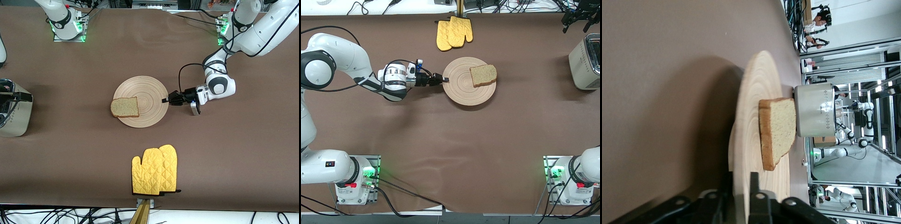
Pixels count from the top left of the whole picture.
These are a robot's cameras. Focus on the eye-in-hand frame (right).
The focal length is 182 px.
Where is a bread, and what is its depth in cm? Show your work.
Position in the image: (778, 131)
Edge pixels: (776, 98), (778, 162)
Size in pixels = √((778 - 776)² + (162 - 98)²) = 64 px
Actual size ≈ 10.6 cm
Distance from the camera = focal length · actual size / size in pixels = 182 · 10.6 / 64 = 30.1 cm
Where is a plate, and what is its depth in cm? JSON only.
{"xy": [751, 112], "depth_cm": 24.6}
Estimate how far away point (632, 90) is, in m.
0.112
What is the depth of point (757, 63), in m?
0.245
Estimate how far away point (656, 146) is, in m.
0.126
